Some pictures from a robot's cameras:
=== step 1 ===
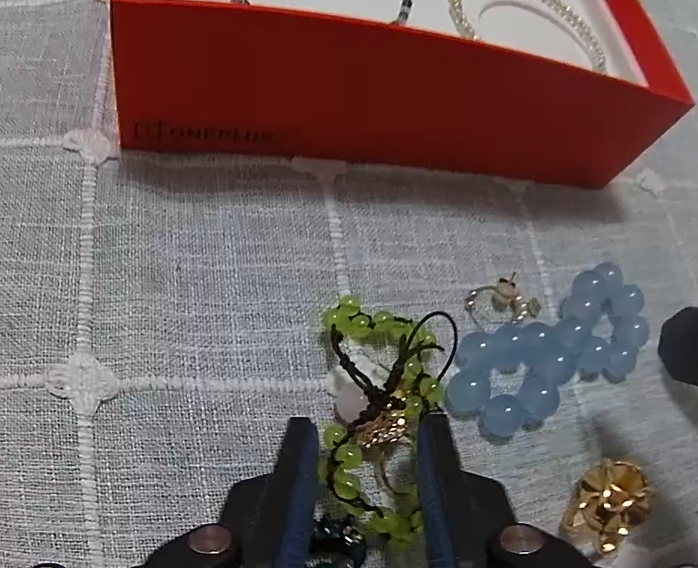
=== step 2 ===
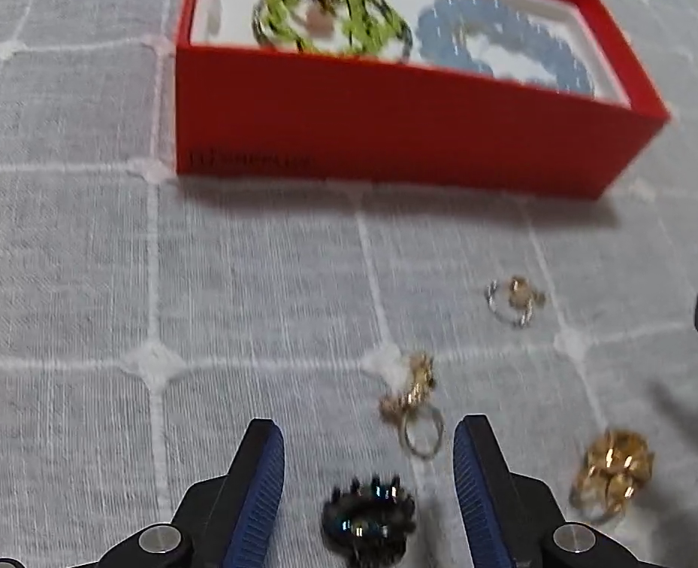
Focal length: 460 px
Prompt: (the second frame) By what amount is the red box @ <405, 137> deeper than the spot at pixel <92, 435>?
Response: About 4.7 centimetres

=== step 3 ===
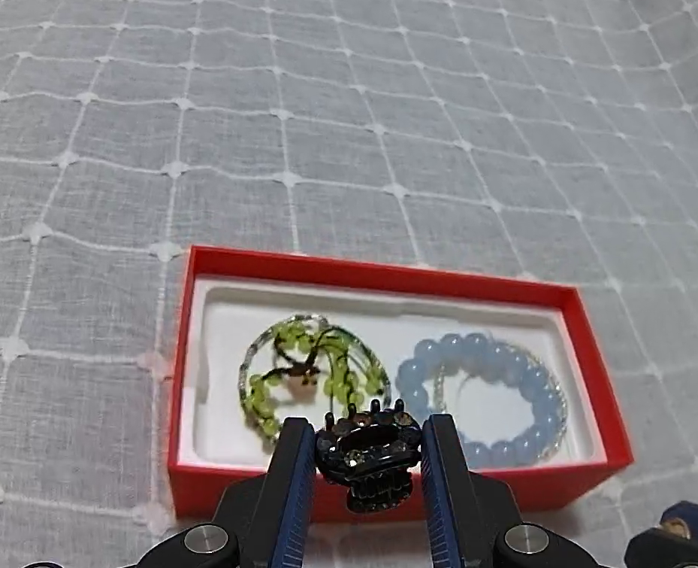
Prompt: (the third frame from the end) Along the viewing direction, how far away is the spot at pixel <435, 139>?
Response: About 16.5 centimetres

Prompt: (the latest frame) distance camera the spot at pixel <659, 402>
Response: About 29.0 centimetres

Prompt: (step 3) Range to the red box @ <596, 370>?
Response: About 22.7 centimetres

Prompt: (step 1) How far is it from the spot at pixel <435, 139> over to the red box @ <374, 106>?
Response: About 2.6 centimetres

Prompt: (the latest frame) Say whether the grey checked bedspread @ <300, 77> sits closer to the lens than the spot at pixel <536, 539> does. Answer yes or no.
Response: No

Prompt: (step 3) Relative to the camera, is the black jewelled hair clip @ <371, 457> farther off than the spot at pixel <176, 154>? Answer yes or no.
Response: No

